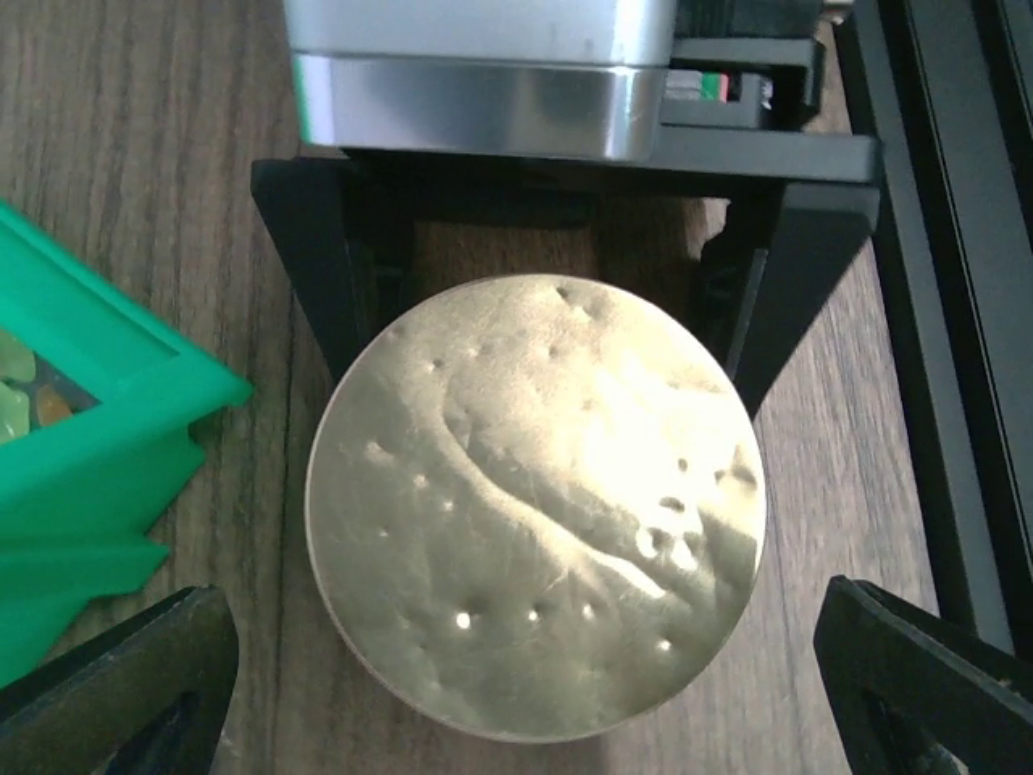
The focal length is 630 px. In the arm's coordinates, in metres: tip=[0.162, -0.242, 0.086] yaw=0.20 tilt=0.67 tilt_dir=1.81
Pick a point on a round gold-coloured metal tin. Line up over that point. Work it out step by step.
Round gold-coloured metal tin: pixel (535, 517)
Spot straight below the gripper: (529, 614)
Offset right in the picture ~ 0.000 m
Offset up in the picture ~ 0.016 m
Picture right, in the arm's axes = (cos(yaw), sin(yaw)) = (cos(0.20), sin(0.20)) = (0.980, 0.199)
Picture up, in the arm's axes = (-sin(yaw), cos(yaw)) = (-0.199, 0.980)
Move = offset right * picture right + offset up * picture up = 0.000 * (0.980, 0.199) + 0.016 * (-0.199, 0.980) = (-0.003, 0.016) m
New position = tip + move = (0.162, -0.242) + (-0.003, 0.016) = (0.159, -0.226) m
Distance to move = sqrt((-0.003)**2 + 0.016**2) = 0.016 m
Lined up already (within 0.02 m)? 0.016 < 0.02, so yes
